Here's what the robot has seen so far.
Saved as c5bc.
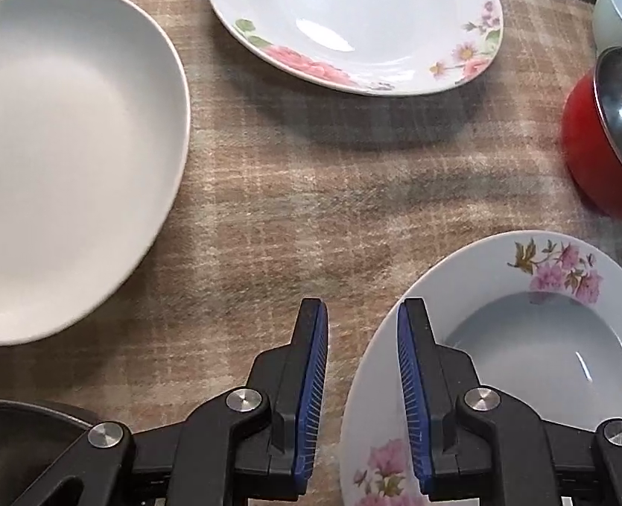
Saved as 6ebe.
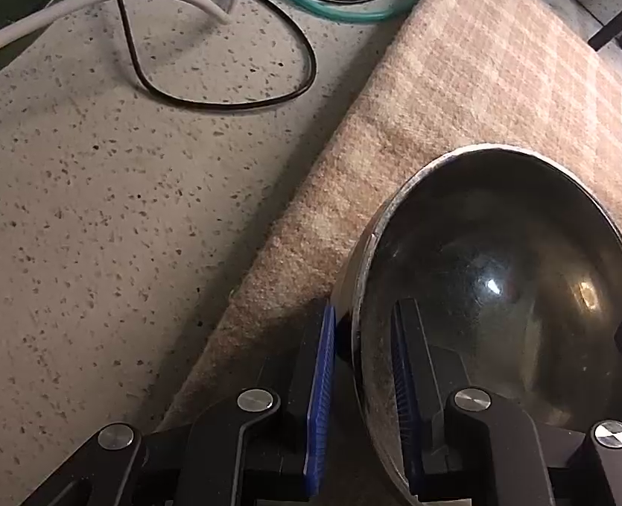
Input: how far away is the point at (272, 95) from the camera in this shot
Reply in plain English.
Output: 244 mm, roughly.
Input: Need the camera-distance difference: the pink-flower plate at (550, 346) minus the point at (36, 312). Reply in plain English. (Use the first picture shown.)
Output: By about 46 mm.
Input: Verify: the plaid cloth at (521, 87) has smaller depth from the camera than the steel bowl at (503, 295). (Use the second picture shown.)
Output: No.
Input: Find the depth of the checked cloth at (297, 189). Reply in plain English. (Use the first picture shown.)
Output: I'd say 215 mm.
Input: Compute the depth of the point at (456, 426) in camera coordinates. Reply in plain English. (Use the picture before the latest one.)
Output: Looks like 77 mm.
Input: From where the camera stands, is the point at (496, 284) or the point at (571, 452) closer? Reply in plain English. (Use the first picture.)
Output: The point at (571, 452) is nearer.
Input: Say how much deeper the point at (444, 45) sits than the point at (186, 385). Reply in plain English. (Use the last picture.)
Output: 90 mm farther.
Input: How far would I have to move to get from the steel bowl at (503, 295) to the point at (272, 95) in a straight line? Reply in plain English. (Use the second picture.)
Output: Looks like 161 mm.
